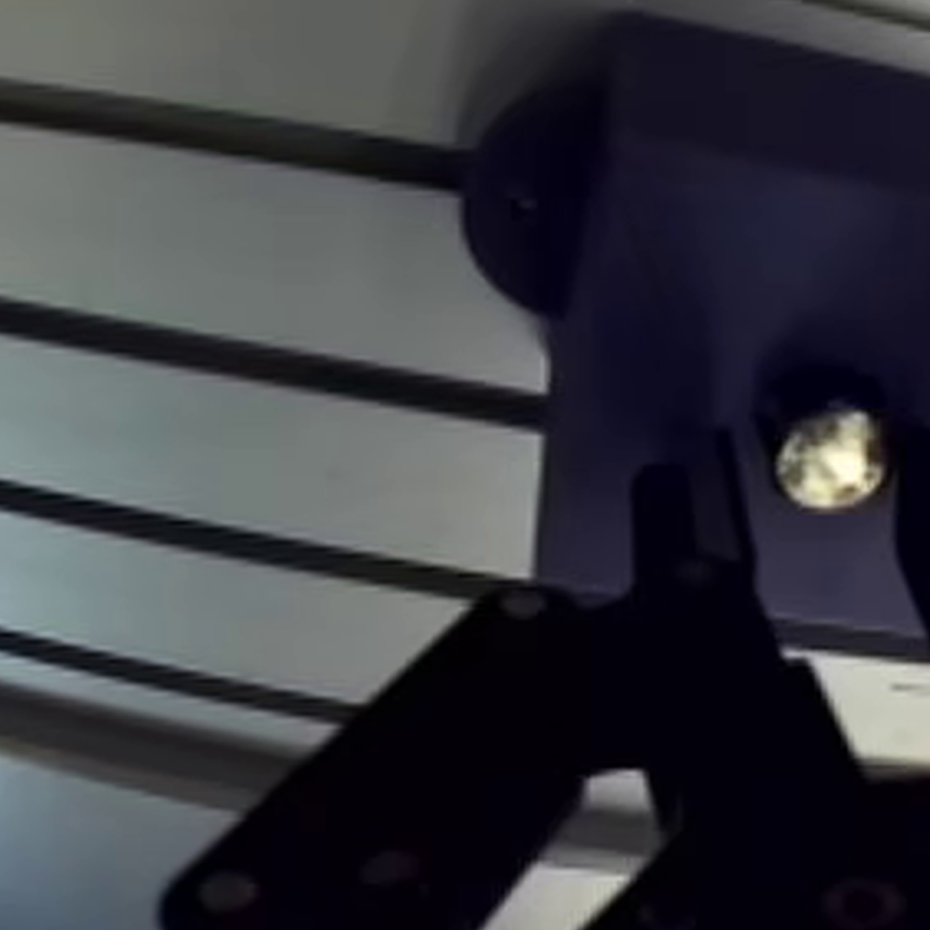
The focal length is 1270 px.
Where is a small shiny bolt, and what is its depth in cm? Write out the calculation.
Position in the image: (832, 453)
Edge pixels: (776, 458), (885, 458)
Size in pixels = 885 - 776 = 109 px
Real size: about 1.6 cm
Distance = focal length * real size / size in pixels = 1270 * 1.6 / 109 = 18.6 cm
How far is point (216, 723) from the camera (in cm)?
31.5
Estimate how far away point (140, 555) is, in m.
0.287
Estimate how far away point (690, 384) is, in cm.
18.0
